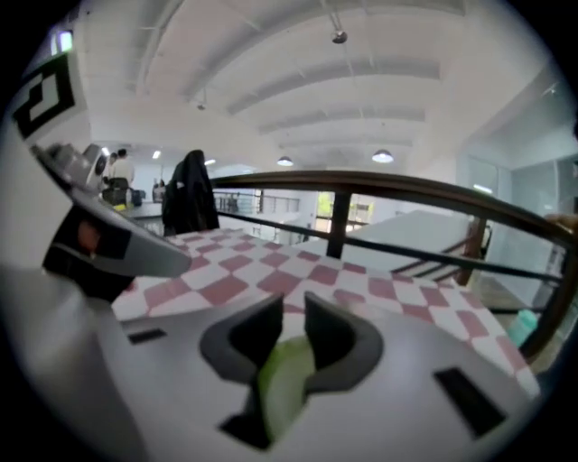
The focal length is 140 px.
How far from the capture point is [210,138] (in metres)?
3.17

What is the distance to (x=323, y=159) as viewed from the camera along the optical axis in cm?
589.6

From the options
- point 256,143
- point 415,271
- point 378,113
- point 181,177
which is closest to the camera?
point 181,177

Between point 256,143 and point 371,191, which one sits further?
point 256,143

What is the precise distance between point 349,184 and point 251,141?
5154 mm

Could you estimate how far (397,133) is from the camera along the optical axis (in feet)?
10.00

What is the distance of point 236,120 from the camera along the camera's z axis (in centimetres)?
344.8

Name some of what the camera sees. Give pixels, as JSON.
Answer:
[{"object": "vegetable", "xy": [283, 383]}]

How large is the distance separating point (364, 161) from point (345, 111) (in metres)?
2.96

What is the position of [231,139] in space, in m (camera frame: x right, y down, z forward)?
(-1.930, -2.845, 3.692)

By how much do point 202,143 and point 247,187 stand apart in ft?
12.97

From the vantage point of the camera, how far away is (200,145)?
3.03 meters

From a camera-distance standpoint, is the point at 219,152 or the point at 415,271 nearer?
the point at 415,271

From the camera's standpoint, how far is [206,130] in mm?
2949

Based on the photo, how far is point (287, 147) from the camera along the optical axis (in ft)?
17.09

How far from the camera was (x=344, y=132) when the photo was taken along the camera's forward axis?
3.80m

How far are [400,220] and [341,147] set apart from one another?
4.53m

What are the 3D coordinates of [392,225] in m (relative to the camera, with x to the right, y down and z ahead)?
(1.246, -0.038, 1.466)
